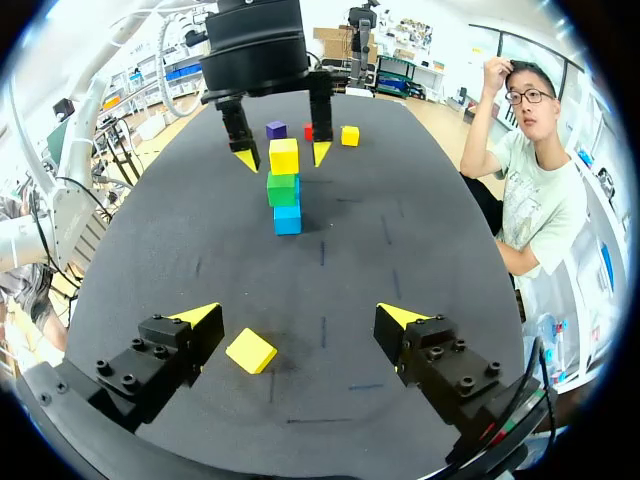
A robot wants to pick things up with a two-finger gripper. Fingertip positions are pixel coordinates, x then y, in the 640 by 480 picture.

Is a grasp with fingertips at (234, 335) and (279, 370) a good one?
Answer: Yes

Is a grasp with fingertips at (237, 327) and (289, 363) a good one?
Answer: Yes

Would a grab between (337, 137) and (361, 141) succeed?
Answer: Yes

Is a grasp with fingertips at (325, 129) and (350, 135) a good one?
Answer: No

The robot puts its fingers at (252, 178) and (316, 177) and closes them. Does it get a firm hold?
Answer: Yes

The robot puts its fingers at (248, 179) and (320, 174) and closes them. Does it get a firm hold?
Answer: Yes

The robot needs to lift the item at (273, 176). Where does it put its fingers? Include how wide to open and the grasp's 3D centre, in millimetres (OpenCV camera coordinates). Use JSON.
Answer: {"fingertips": [[250, 181], [315, 167]], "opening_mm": 76, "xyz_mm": [-28, -68, 234]}

